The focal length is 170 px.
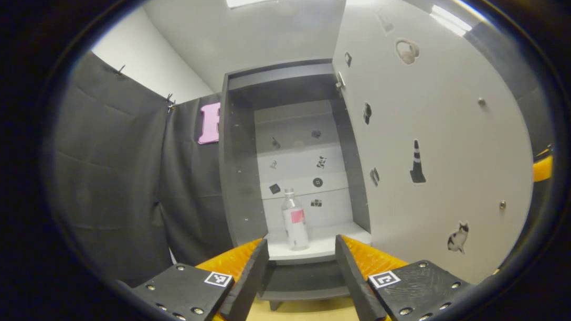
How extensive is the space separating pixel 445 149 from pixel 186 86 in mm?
2790

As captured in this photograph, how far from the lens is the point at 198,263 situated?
0.788 meters

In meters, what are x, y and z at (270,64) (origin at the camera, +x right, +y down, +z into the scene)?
(-0.063, -0.386, 0.509)

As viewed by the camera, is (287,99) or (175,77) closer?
(287,99)

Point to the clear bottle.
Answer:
(295,222)

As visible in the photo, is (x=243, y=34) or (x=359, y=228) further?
(x=243, y=34)

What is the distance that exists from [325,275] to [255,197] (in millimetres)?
461

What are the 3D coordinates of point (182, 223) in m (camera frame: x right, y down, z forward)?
(-0.661, 0.451, 0.854)

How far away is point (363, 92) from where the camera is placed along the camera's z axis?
0.970 ft

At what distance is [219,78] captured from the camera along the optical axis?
2482 millimetres

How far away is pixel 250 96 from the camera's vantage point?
2.016 ft

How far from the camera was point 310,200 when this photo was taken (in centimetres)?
67.5

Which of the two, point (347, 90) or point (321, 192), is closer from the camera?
point (347, 90)

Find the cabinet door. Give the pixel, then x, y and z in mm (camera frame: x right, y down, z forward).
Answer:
[439, 148], at (164, -13, 123)

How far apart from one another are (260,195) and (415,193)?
59.3 centimetres

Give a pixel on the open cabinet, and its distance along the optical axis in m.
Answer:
[240,174], 0.524 m

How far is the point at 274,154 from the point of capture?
2.460ft

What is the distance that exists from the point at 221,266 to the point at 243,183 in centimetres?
45.4

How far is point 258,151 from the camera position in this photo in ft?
2.512

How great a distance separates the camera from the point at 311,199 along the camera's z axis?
67.6 centimetres
